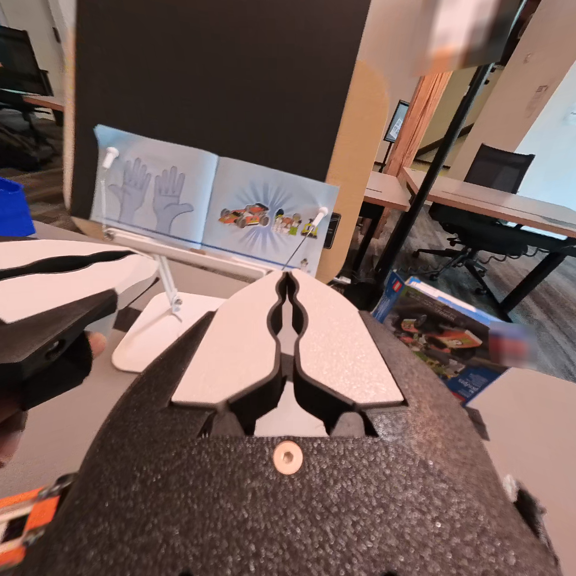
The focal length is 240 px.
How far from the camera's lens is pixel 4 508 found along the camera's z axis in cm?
20.6

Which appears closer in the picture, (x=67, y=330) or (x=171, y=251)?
(x=67, y=330)

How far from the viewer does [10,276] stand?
111 millimetres

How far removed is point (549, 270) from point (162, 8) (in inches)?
94.68

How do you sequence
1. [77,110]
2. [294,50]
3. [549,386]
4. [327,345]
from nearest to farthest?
[327,345], [294,50], [77,110], [549,386]

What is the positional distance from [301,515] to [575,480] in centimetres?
53.0

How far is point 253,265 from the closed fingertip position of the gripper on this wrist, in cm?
13.3

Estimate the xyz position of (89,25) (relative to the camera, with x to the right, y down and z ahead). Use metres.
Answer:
(-0.200, -0.264, 0.244)

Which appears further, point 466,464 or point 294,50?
point 294,50

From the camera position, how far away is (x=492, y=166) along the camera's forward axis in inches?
77.16

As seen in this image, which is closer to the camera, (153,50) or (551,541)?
(153,50)

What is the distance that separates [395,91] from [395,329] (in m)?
5.54

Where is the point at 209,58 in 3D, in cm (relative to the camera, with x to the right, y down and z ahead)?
(-7.8, -23.0, 24.1)

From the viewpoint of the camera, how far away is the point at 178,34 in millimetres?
239

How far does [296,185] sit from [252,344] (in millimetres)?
223

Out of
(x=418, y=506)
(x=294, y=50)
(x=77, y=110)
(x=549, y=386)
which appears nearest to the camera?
(x=418, y=506)

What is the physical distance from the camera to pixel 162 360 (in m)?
0.07

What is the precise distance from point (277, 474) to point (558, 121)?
5196 mm

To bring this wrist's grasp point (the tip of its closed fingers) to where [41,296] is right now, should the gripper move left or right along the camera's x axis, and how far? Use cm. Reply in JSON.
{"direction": "left", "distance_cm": 10.6}

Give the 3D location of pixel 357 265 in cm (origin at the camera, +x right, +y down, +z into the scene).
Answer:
(56.4, -17.8, 195.3)

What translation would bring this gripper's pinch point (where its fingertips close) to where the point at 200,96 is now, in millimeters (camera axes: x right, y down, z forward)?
(-90, -188, 104)

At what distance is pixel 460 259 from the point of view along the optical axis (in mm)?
2104

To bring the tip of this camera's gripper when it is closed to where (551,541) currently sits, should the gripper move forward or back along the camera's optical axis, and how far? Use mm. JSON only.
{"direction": "forward", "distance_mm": 124}

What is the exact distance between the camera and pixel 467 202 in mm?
1291

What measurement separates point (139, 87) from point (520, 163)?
275.2 centimetres

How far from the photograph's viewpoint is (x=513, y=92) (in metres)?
3.69

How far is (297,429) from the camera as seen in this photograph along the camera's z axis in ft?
1.02
